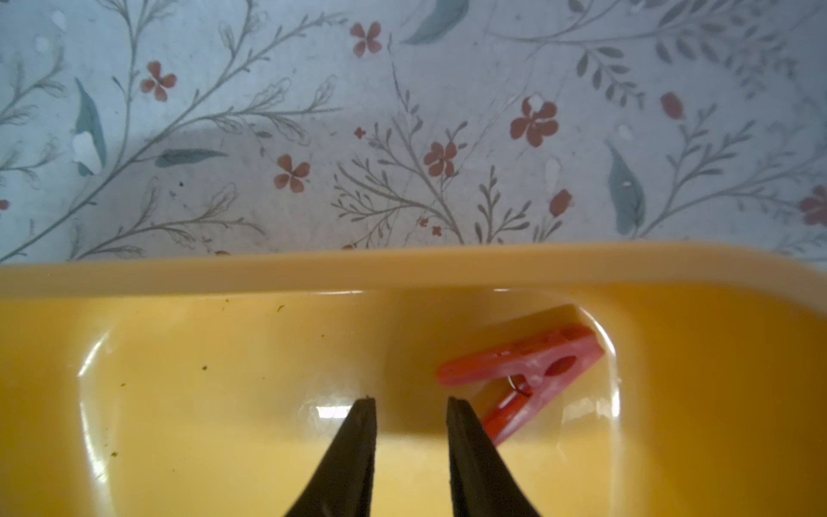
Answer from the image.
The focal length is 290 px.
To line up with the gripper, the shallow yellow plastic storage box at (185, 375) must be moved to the right in this image.
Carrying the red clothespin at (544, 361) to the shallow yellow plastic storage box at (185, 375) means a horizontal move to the left in the frame.
